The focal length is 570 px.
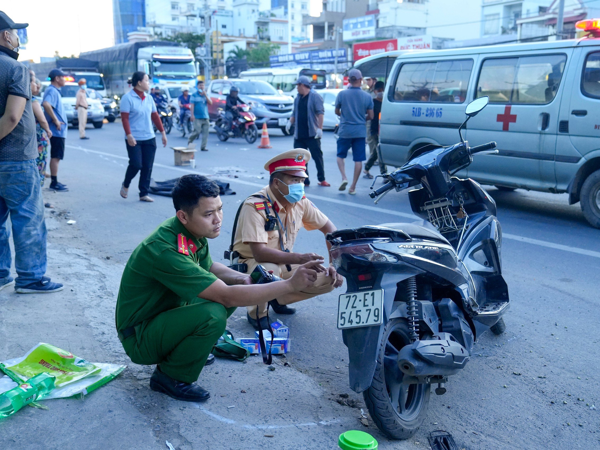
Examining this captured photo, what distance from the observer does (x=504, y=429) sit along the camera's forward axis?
2778 mm

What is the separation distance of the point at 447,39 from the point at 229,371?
153 ft

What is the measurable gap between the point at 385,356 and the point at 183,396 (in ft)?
3.38

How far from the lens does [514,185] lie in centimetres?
733

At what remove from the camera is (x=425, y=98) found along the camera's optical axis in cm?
826

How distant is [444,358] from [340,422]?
0.61 metres

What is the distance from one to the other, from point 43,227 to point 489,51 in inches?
231

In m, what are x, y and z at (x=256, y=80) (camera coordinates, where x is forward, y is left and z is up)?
(21.57, 1.62, 5.45)

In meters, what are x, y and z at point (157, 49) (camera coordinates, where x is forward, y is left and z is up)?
(28.35, 7.05, 8.67)

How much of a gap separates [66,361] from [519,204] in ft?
21.6

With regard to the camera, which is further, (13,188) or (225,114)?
(225,114)

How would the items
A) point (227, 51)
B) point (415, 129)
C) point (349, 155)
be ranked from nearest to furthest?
point (415, 129)
point (349, 155)
point (227, 51)

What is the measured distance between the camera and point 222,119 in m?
17.4

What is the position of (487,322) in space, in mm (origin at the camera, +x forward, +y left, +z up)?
(3252, -1069, -557)

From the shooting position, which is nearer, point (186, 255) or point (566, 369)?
point (186, 255)

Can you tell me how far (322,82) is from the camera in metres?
30.6

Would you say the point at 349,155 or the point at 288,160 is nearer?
the point at 288,160

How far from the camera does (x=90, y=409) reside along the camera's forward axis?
2.73 metres

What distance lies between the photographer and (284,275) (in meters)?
3.92

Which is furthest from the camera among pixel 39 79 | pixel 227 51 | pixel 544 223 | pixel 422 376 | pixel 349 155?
pixel 227 51

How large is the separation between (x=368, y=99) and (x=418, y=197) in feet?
18.3

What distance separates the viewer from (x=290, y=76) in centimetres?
3275

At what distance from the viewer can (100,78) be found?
33.5 metres
